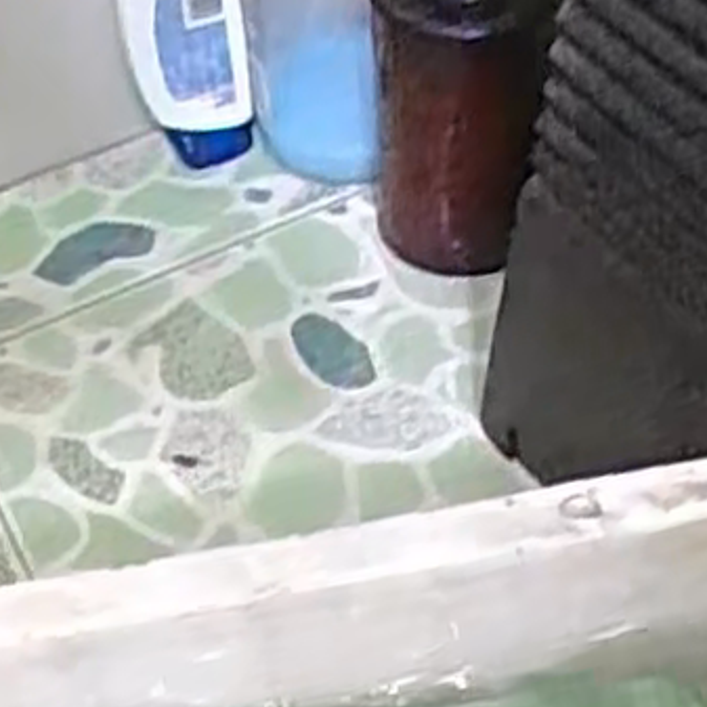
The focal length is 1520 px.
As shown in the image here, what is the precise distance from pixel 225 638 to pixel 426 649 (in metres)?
0.06

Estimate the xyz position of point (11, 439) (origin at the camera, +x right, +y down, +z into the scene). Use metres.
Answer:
(-0.143, 0.036, 0.627)

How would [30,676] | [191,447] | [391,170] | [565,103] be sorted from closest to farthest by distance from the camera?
[30,676] < [565,103] < [191,447] < [391,170]

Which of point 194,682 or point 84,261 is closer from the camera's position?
point 194,682

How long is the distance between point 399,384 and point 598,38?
20.7 cm

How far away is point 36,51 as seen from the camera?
2.186ft

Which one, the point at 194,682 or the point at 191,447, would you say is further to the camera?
the point at 191,447

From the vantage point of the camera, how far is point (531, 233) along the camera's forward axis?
53.0cm

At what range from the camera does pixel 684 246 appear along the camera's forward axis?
469 millimetres

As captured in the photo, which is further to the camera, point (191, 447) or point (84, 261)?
point (84, 261)

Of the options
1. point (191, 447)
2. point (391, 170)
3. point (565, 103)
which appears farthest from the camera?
point (391, 170)

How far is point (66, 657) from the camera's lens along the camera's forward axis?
433 mm

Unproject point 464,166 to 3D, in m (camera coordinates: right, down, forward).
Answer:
(0.046, -0.078, 0.650)

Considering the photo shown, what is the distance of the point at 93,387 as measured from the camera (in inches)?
25.16

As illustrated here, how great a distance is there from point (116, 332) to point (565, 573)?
277 mm

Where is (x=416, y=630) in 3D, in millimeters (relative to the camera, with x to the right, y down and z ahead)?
(19, 83, 451)

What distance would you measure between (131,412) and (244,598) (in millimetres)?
210

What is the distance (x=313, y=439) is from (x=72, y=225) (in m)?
0.17

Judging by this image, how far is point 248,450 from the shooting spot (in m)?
0.62

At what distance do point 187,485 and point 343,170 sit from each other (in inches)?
6.85

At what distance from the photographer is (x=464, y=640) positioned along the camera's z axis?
1.510ft

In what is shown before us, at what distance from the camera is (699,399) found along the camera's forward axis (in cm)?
48.2

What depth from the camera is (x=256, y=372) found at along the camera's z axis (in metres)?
0.64
